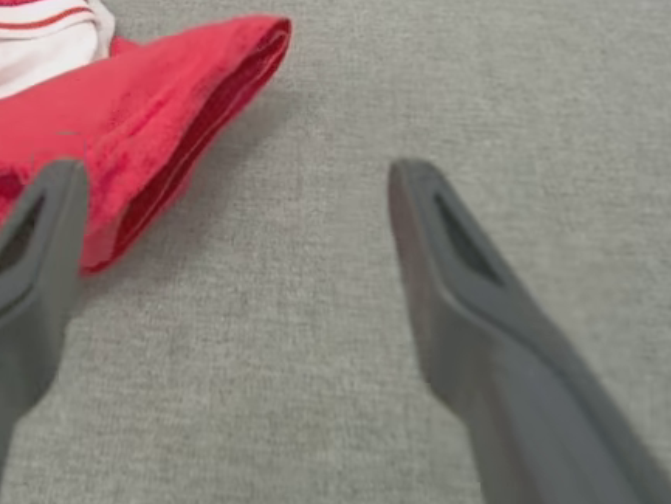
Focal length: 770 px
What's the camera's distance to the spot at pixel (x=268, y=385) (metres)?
Looks like 0.197 m.

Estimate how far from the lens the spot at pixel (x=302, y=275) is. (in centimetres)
Depth: 21.6 cm.

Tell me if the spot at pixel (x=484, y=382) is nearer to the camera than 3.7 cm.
No.

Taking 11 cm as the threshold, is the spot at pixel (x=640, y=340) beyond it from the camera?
Yes.

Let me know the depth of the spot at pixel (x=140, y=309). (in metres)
Around 0.204 m.

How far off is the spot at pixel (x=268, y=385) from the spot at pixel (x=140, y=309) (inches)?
Somewhere around 1.6 in.

